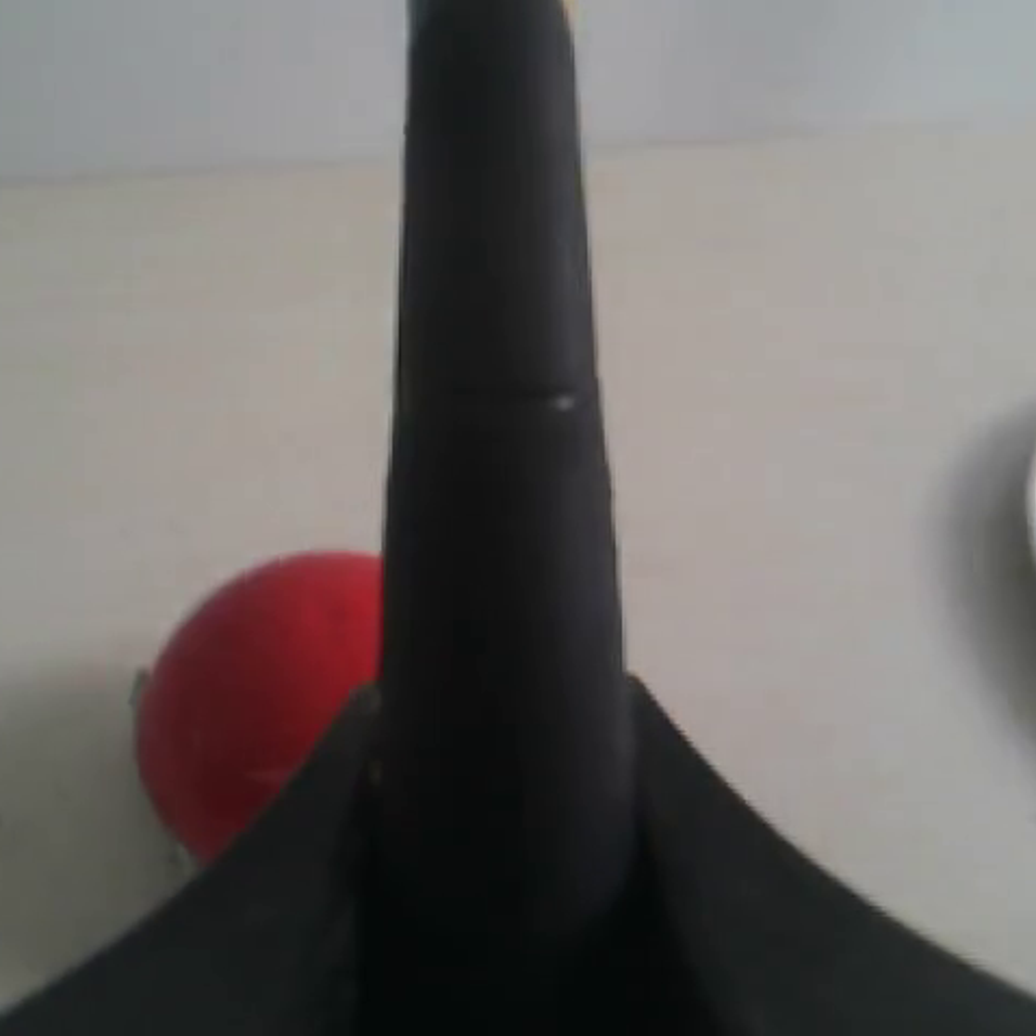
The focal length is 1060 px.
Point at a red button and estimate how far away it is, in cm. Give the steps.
Position in the image: (254, 694)
Endpoints: (150, 801), (362, 551)
Span in pixels = √((362 - 150)² + (801 - 551)²) = 328 px
Real span ≈ 7.4 cm
Distance = focal length · real span / span in pixels = 1060 · 7.4 / 328 = 23.9 cm
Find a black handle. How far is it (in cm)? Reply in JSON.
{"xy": [499, 540], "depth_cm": 8.5}
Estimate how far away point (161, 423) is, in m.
0.386
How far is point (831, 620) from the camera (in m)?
0.342
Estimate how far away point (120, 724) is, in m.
0.302
